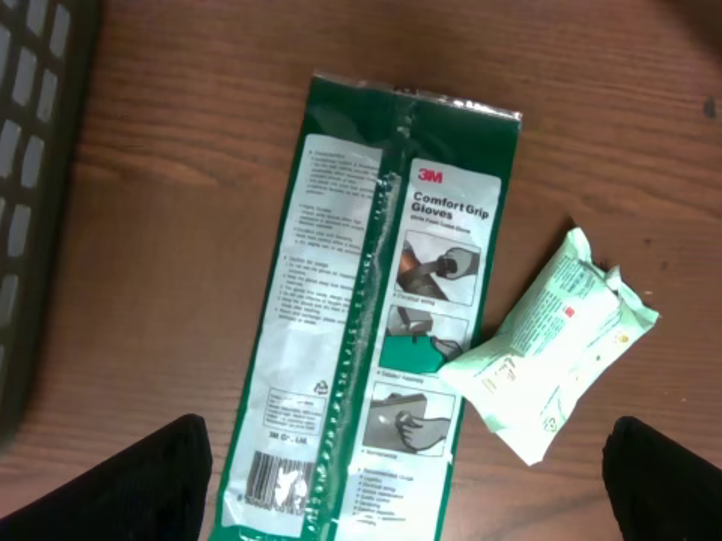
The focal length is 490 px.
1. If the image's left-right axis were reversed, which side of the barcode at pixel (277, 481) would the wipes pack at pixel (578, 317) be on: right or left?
left
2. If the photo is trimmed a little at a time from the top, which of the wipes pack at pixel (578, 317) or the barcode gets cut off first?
the wipes pack
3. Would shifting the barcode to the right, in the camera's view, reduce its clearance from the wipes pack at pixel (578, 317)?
yes
